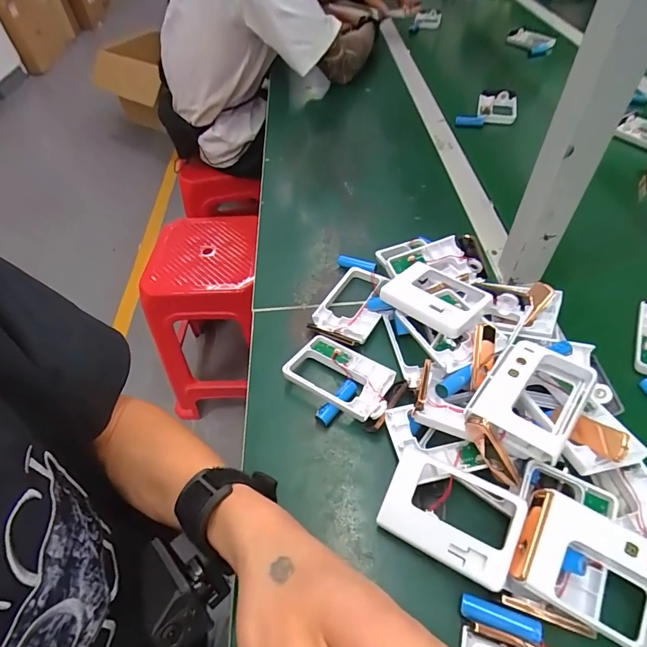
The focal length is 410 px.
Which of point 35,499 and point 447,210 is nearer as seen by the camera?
point 35,499

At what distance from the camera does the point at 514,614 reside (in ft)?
0.90

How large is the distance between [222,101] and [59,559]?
996 mm

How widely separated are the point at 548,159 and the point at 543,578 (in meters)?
0.34

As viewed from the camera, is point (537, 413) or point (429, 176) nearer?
point (537, 413)

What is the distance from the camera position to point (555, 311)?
42.4cm

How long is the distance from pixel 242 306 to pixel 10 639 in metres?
0.74

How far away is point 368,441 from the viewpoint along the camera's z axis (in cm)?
38.7

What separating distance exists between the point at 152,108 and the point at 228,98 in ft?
4.35

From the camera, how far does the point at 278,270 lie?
53.2 cm

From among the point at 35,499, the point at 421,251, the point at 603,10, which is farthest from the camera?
the point at 421,251

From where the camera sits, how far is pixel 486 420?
308 mm

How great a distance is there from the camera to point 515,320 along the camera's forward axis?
409 mm

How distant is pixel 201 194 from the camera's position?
1185 millimetres

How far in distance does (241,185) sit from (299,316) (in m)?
0.79

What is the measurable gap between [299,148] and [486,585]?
41.84 inches

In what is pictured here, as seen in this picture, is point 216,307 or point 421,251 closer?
point 421,251

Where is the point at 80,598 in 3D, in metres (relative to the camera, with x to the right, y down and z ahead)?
(-0.137, 0.155, 0.232)

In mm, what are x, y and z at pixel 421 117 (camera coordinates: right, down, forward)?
(184, -386, 770)

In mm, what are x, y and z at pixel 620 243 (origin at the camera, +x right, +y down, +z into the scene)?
(449, -121, 621)

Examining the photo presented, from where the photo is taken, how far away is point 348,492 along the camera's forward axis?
350 millimetres

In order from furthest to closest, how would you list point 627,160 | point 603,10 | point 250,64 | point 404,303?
point 250,64 > point 627,160 > point 404,303 > point 603,10

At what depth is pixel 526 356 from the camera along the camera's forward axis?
34.5 cm
